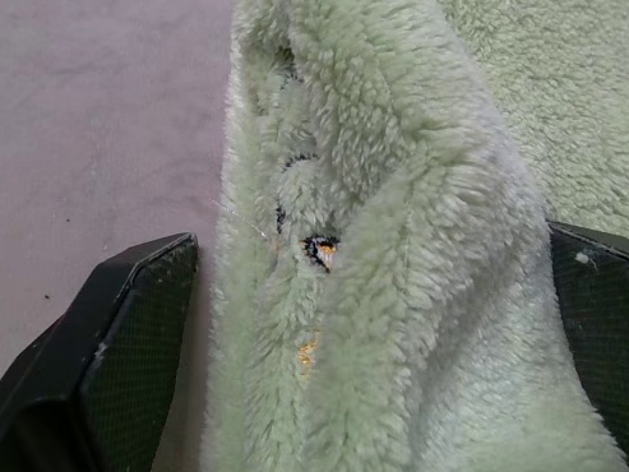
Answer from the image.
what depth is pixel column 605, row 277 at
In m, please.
Estimated at 0.076 m.
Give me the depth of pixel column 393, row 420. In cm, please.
The depth is 6.8 cm.
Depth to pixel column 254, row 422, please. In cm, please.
Pixel column 254, row 422 sits about 8.2 cm away.
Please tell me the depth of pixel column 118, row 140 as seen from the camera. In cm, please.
Estimated at 11.9 cm.
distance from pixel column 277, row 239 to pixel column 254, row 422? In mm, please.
It comes to 31 mm.
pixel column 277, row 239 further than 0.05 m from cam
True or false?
True.
